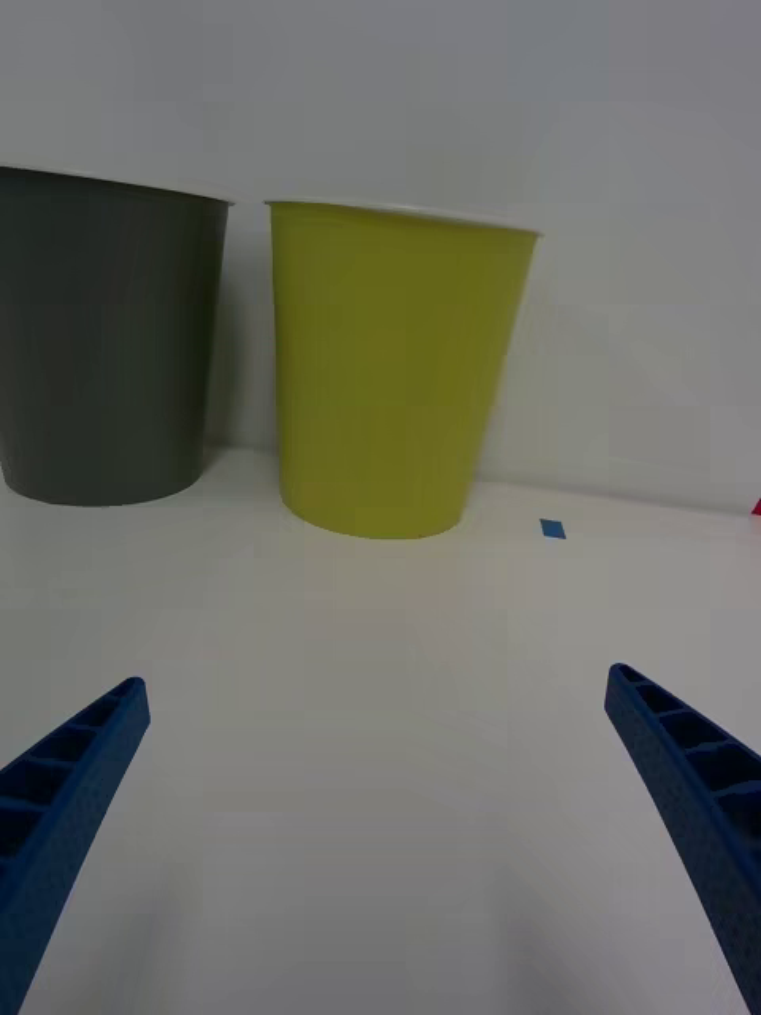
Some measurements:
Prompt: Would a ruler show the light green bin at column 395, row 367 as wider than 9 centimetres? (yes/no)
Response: yes

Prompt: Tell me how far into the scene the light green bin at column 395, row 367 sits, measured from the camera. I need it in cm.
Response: 41.9 centimetres

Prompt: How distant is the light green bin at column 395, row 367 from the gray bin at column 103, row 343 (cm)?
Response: 20.0 centimetres

